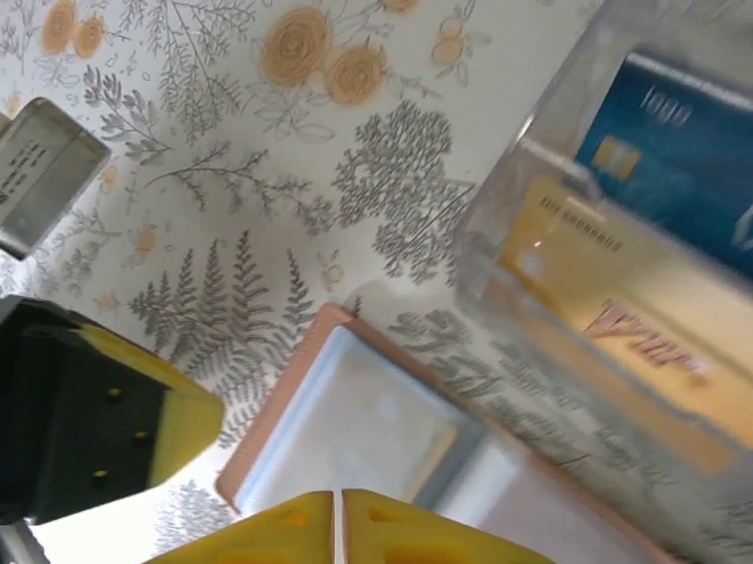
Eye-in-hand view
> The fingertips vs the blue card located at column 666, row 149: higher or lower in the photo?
Lower.
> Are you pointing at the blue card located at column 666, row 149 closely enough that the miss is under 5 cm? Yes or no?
No.
